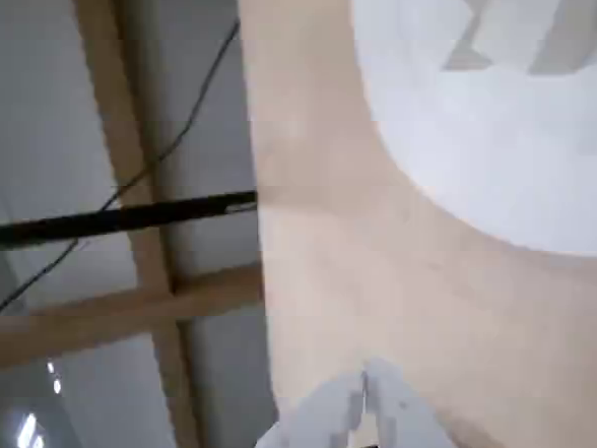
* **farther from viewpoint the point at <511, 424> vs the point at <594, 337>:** the point at <511, 424>
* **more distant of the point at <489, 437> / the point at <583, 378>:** the point at <489, 437>
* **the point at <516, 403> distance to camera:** 18.2 centimeters
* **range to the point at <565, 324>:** 16.2 centimeters
